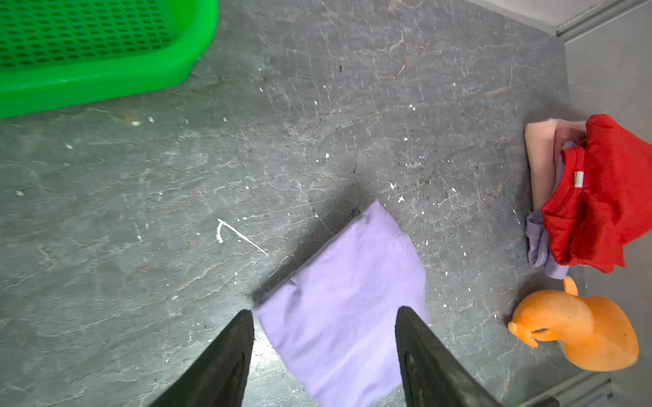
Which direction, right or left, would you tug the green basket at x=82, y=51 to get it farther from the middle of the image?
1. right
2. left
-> 2
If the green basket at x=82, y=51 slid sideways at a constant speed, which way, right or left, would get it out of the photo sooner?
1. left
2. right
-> 1
